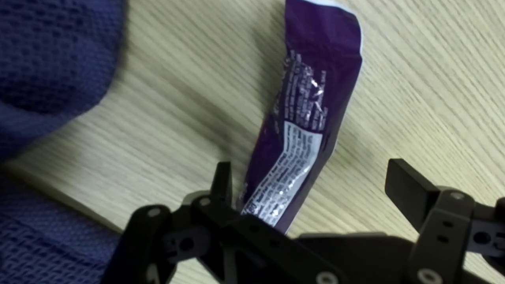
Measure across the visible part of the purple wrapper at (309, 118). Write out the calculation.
Real size: about 3.5 cm
Endpoints: (271, 109), (340, 125)
Size in the image = sqrt((340 - 271)^2 + (125 - 109)^2) = 71 px
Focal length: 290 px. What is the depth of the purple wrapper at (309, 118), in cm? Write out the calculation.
Depth = focal length * real size / size in the image = 290 * 3.5 / 71 = 14.3 cm
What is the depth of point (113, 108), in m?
0.14
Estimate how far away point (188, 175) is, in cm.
16.6
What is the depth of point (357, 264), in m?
0.08
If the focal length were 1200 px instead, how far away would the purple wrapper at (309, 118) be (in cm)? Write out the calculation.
Depth = focal length * real size / size in the image = 1200 * 3.5 / 71 = 59.2 cm
